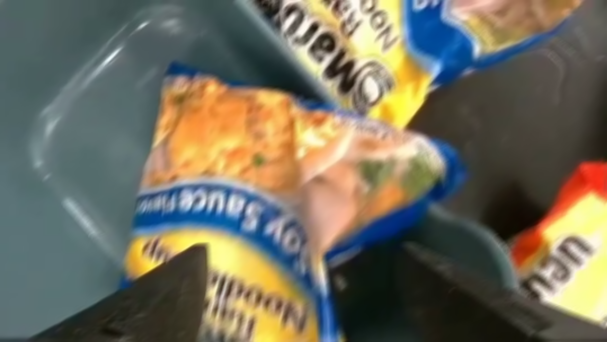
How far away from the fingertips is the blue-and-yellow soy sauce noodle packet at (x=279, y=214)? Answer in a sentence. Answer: The gap from the gripper tips to the blue-and-yellow soy sauce noodle packet at (x=279, y=214) is around 1.8 cm.
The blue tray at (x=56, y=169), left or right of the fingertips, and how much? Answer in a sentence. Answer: With respect to the gripper tips, the lateral displacement of the blue tray at (x=56, y=169) is 12.4 cm left.
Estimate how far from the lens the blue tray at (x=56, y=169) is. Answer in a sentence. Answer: Measured from the camera, the blue tray at (x=56, y=169) is 18.7 cm away.
